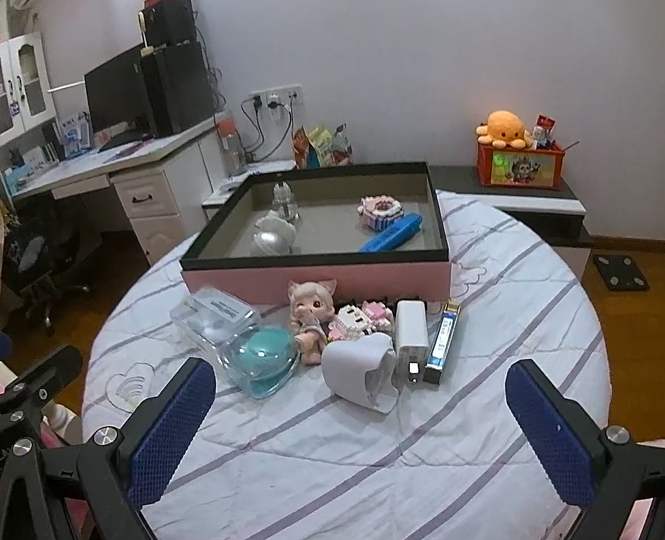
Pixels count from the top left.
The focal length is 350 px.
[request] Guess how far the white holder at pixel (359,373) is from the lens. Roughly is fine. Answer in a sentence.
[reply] The camera depth at the white holder at pixel (359,373) is 23cm.
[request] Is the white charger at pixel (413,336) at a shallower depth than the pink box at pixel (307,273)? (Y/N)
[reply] Y.
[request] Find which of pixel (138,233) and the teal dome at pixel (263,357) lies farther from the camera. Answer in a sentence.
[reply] Of pixel (138,233) and the teal dome at pixel (263,357), the one sitting further away is pixel (138,233).
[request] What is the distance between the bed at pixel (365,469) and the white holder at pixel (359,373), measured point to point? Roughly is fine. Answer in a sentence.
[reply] The Euclidean distance from the bed at pixel (365,469) to the white holder at pixel (359,373) measures 7cm.
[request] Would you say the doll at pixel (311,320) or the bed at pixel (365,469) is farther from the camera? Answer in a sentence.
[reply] Measured from the camera, the farther of the doll at pixel (311,320) and the bed at pixel (365,469) is the doll.
